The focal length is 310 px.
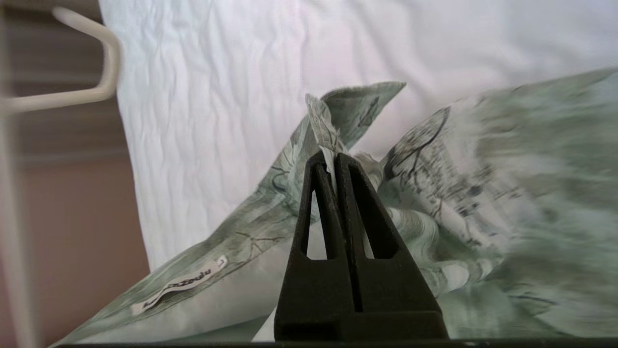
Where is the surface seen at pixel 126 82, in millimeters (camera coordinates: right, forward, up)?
(-390, 650, 196)

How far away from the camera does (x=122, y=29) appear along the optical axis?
608mm

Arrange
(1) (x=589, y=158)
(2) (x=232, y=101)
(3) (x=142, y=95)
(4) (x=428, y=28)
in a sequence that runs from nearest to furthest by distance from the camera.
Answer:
(1) (x=589, y=158) < (4) (x=428, y=28) < (2) (x=232, y=101) < (3) (x=142, y=95)

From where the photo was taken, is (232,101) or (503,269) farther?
(232,101)

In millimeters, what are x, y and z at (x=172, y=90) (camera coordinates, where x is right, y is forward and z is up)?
(-231, 516, 143)

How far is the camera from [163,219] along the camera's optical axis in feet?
2.116

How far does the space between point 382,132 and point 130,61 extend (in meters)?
0.582

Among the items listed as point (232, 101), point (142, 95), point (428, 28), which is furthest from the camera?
point (142, 95)

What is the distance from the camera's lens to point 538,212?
17.2 centimetres

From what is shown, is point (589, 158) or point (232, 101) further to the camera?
point (232, 101)

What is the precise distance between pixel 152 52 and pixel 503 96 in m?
0.558

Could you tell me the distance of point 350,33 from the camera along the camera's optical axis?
26.1 centimetres

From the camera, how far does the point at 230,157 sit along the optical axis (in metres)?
0.417

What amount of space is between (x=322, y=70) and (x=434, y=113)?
0.380 feet

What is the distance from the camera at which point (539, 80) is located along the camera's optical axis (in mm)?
173

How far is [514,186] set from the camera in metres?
0.177

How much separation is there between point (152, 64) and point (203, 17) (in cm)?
19.1

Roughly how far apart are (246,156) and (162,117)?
264 mm

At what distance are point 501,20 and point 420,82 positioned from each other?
0.193 feet

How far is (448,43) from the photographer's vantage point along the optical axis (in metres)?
0.207

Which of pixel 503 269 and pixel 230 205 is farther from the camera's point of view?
pixel 230 205

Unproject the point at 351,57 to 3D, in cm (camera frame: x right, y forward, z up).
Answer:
(3.7, 26.0, 10.0)

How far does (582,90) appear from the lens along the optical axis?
16.1cm
